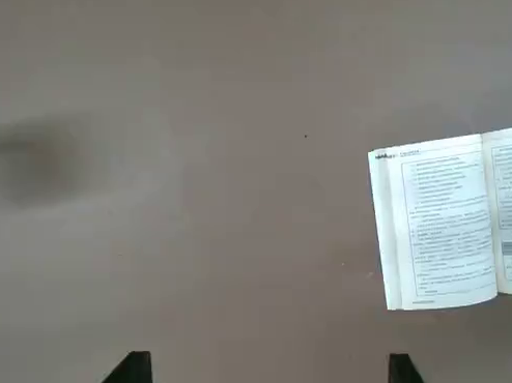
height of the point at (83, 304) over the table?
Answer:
0 mm
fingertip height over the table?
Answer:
434 mm
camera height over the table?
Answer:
583 mm
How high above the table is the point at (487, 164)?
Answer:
16 mm
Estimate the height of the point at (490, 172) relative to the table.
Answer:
17 mm
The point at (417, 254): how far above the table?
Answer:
28 mm
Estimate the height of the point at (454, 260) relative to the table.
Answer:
37 mm
